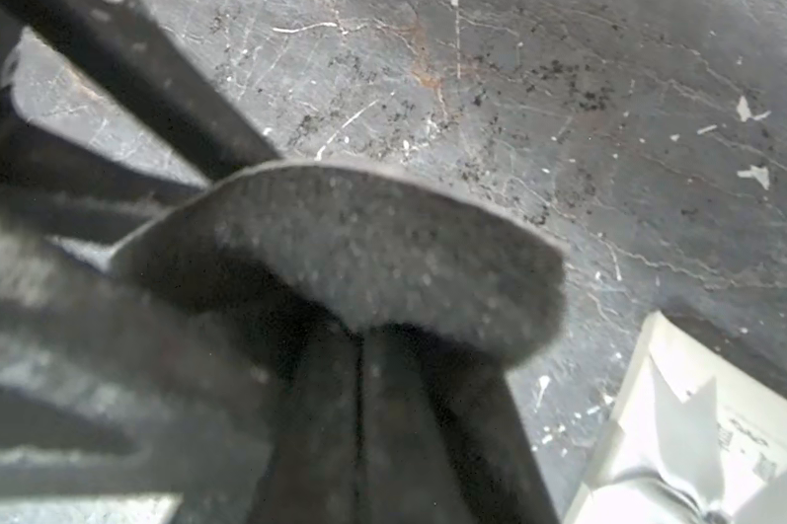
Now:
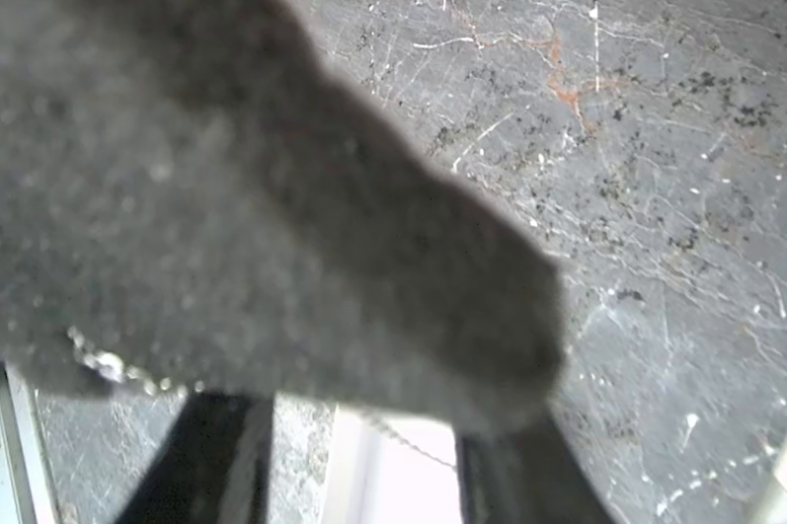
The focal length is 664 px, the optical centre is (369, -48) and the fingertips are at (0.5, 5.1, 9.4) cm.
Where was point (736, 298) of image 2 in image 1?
[580, 267]
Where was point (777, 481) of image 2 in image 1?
[620, 427]
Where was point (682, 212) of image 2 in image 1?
[535, 191]
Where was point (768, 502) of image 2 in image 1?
[613, 447]
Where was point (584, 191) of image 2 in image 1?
[446, 176]
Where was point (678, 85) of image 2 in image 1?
[531, 72]
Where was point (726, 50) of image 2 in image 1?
[572, 40]
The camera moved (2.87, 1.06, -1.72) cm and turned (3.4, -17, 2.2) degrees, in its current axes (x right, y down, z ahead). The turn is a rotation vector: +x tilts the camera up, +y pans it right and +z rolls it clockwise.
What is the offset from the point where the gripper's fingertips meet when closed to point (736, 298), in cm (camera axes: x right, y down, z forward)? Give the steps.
In image 1: (580, 267)
Lens distortion: small
Without the rotation = (580, 267) rotated by (-3.4, 17, -2.2) degrees = (857, 360)
Shift in x = 857 - 736 = 121 px
Pixels from centre = 857 - 369 = 488 px
Depth = (focal length * move right - pixels from centre * move ahead) / shift = (664 * 2.87 - 488 * (-1.72)) / 121 = (1905.68 - (-839.36)) / 121 = 2745.04 / 121 = 22.7 cm
Right of the camera: about 12.6 cm
Down from the camera: about 11.1 cm
Offset = (right, down, depth) - fingertips = (12.6, 11.1, 22.7) - (0.5, 5.1, 9.4) = (12.1, 6.0, 13.3) cm
Between the fingers? no
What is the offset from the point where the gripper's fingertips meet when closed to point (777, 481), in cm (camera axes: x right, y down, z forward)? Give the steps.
In image 1: (620, 427)
Lens distortion: small
Without the rotation = (620, 427) rotated by (-3.4, 17, -2.2) degrees = (930, 574)
Shift in x = 930 - 777 = 153 px
Pixels from centre = 930 - 369 = 561 px
Depth = (focal length * move right - pixels from centre * move ahead) / shift = (664 * 2.87 - 561 * (-1.72)) / 153 = (1905.68 - (-964.92)) / 153 = 2870.6 / 153 = 18.8 cm
Right of the camera: about 11.6 cm
Down from the camera: about 14.0 cm
Offset = (right, down, depth) - fingertips = (11.6, 14.0, 18.8) - (0.5, 5.1, 9.4) = (11.1, 8.9, 9.4) cm
Between the fingers? no
